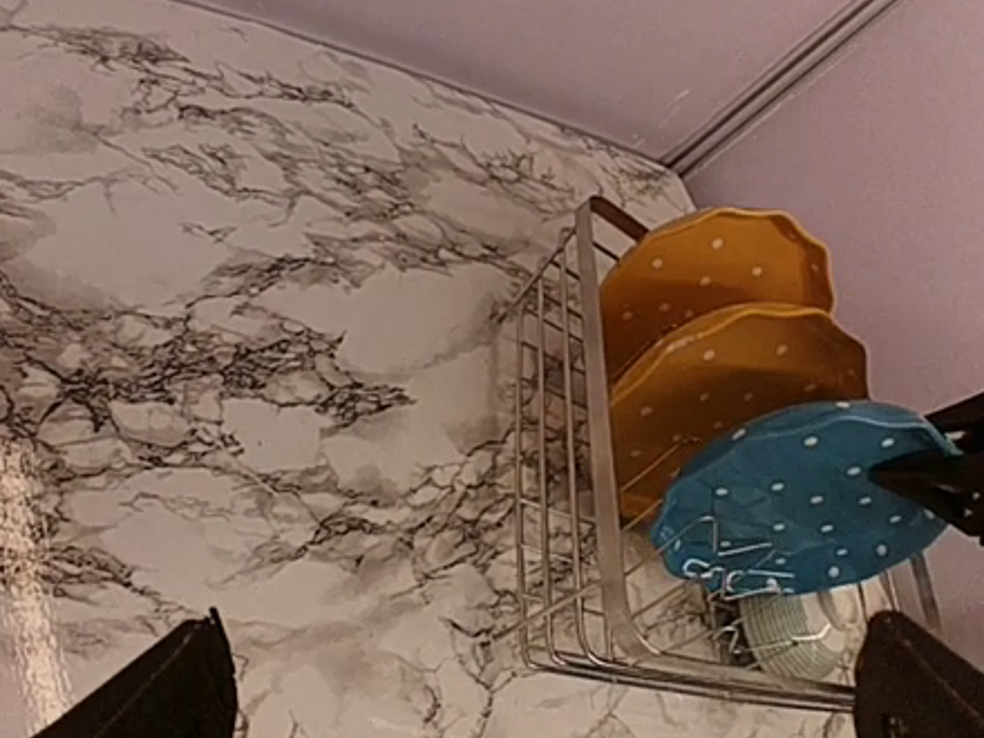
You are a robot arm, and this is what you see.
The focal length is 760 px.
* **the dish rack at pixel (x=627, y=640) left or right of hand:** right
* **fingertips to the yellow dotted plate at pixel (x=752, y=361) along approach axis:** 32.9cm
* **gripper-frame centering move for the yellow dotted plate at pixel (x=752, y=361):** right by 13.3cm / down by 14.9cm
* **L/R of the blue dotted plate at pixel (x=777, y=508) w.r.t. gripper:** right
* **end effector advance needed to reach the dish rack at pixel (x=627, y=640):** 14.2cm
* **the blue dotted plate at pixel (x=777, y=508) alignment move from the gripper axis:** right by 14.0cm / down by 20.7cm
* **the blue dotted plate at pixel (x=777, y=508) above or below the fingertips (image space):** above
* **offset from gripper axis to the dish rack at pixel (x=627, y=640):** right by 3.8cm / down by 17.7cm
